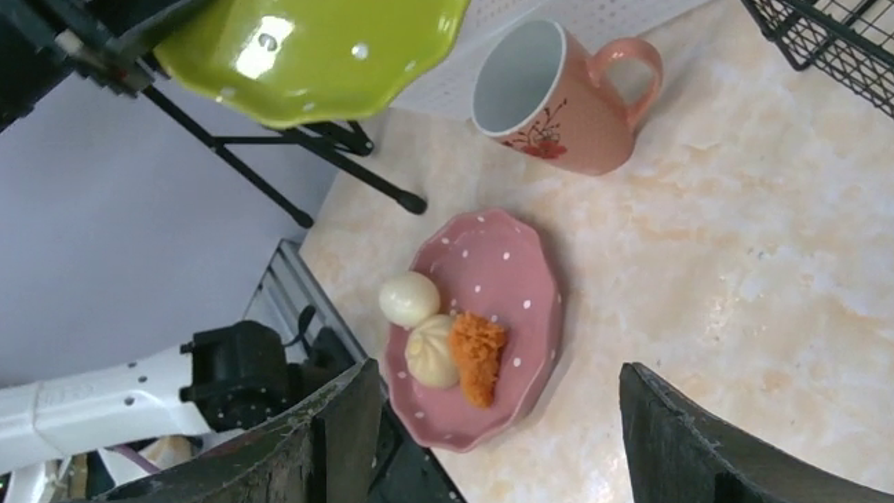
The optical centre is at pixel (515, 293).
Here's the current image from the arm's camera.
[request] where's the pink mug relative to the fingertips? xyz in centimetres, axes x right, y down, z forward
[reply] (2.5, -12.9, 20.3)
